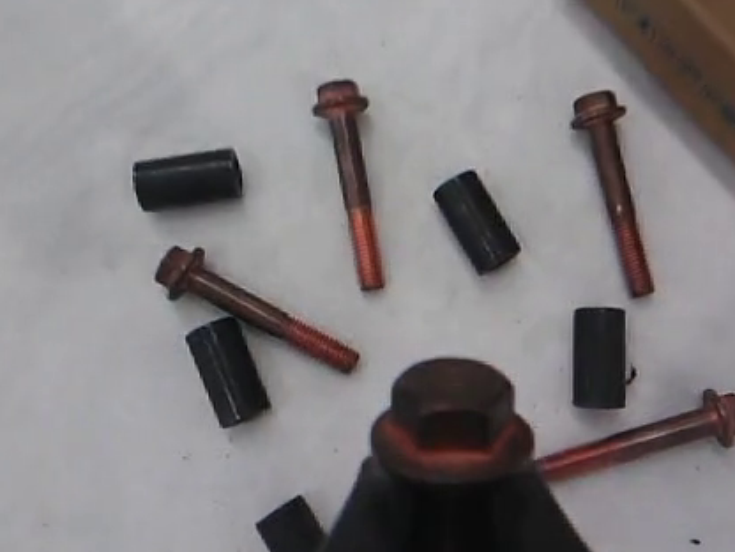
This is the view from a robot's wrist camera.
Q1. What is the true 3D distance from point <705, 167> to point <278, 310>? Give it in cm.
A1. 16.0 centimeters.

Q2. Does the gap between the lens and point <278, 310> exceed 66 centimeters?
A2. Nope.

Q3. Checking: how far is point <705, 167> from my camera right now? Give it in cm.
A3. 30.0 centimeters.

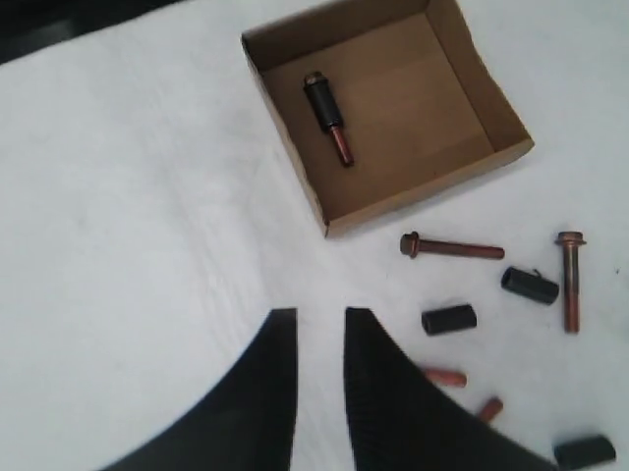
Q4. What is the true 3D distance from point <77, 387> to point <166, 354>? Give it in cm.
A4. 6.3 centimeters.

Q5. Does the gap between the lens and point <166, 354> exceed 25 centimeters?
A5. Yep.

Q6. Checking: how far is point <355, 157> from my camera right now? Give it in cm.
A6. 36.9 centimeters.

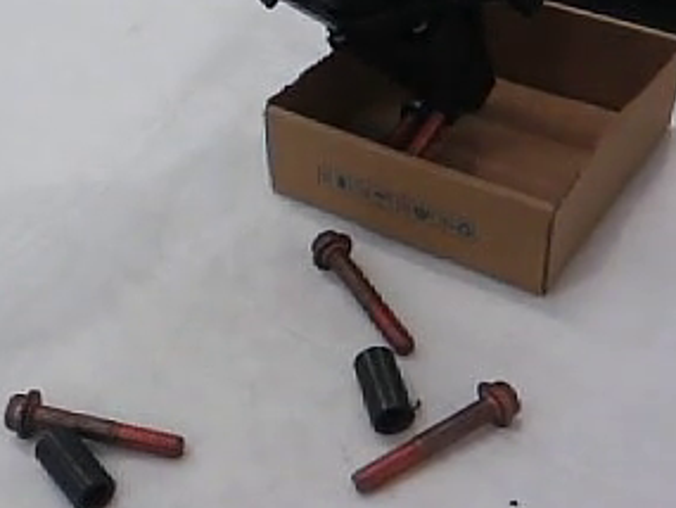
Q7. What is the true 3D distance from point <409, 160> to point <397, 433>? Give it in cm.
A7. 12.3 centimeters.

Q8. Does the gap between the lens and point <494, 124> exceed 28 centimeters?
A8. Yep.

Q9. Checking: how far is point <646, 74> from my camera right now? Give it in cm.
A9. 57.7 centimeters.

